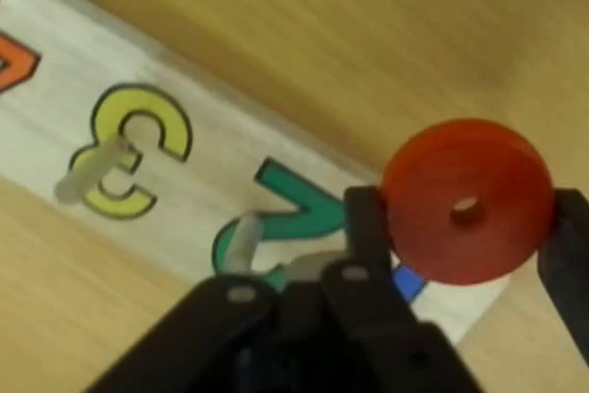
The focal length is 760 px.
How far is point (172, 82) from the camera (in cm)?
19.2
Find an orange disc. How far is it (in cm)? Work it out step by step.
Pixel: (464, 187)
Endpoints: (449, 122), (488, 279)
Size in the image = sqrt((488 - 449)**2 + (279 - 122)**2) = 162 px
Real size ~ 3.5 cm
Depth = focal length * real size / size in the image = 760 * 3.5 / 162 = 16.4 cm
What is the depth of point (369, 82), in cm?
19.9
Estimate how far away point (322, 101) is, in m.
0.203
